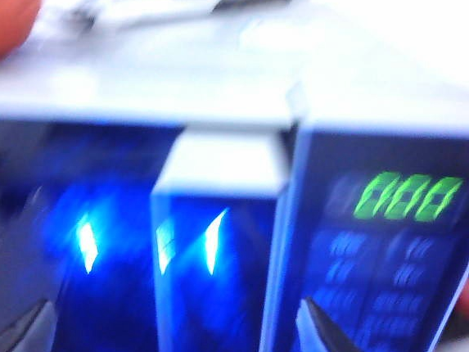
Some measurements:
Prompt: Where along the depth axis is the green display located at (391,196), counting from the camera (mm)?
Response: 134 millimeters

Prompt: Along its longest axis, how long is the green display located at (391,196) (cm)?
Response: 3.1 centimeters

